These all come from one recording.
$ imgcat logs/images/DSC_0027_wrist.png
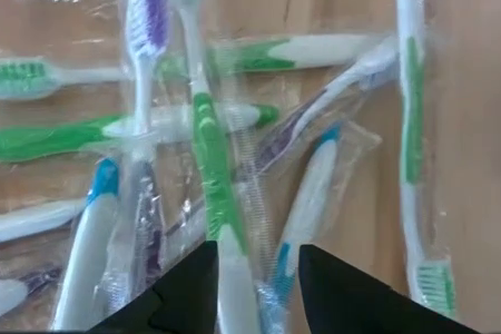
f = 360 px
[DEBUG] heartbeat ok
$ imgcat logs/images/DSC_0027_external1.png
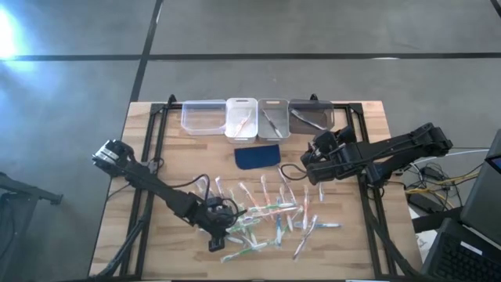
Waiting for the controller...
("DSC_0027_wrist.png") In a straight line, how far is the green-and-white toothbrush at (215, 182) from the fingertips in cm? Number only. 3.6
